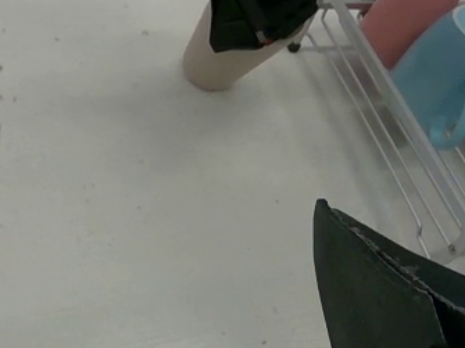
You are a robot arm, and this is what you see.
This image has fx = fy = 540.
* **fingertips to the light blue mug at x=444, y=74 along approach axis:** 0.29 metres.
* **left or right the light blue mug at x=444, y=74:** Right.
